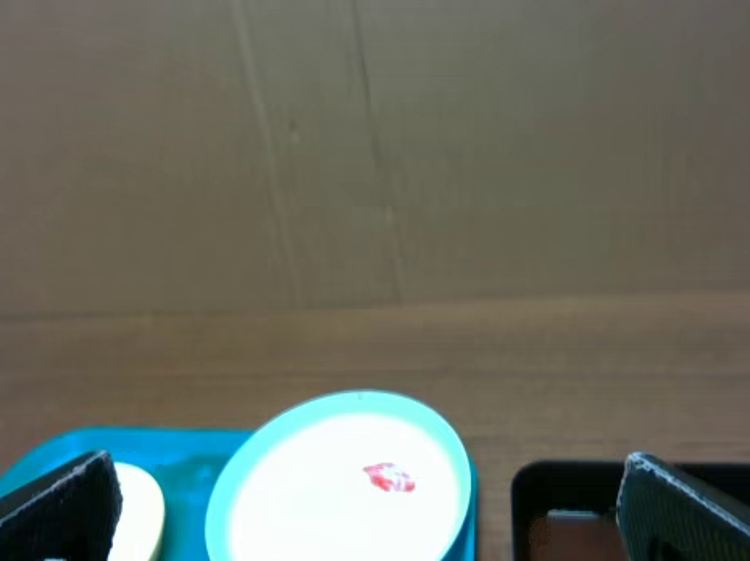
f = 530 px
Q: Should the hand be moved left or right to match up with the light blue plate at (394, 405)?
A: Right.
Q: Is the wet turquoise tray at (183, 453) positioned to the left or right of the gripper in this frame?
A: Left.
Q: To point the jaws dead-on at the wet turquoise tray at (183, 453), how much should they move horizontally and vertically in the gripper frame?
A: 0.169m left, 0.263m down.
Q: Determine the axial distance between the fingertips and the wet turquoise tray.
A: Approximately 0.296m.
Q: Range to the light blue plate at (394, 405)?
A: Approximately 0.431m.
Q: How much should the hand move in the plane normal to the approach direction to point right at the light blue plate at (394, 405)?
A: 0.021m right, 0.196m down.
